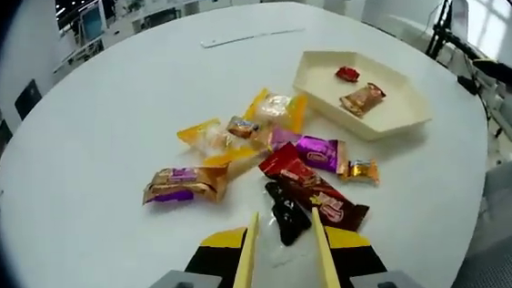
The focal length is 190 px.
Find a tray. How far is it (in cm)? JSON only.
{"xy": [405, 108], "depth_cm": 25.4}
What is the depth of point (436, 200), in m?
0.160
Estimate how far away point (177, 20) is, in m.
0.671
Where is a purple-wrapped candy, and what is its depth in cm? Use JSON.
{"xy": [321, 154], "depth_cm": 17.4}
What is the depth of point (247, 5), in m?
0.817
